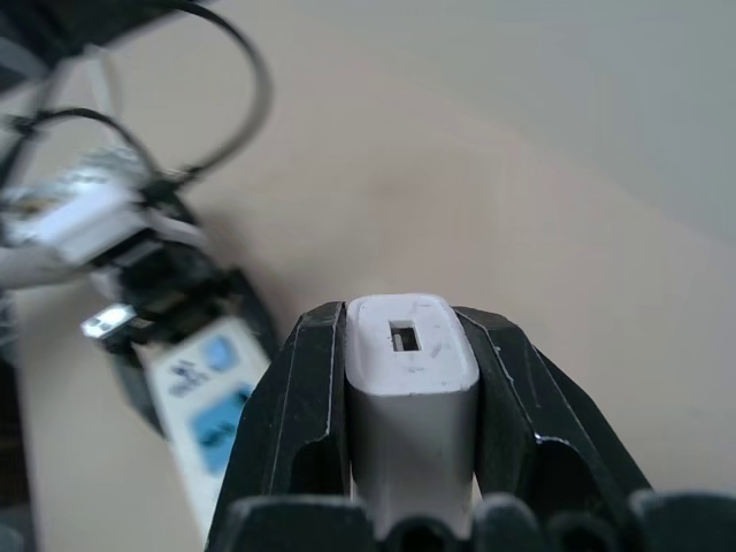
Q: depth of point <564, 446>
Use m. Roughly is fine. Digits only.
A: 0.06
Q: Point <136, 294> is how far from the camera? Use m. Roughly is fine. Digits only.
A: 0.24
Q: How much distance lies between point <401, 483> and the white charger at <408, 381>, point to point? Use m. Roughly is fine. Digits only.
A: 0.02
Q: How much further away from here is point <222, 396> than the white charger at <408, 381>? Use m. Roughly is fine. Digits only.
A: 0.14
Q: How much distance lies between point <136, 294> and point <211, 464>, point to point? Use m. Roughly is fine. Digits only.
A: 0.10
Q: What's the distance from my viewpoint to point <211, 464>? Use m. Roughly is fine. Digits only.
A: 0.20
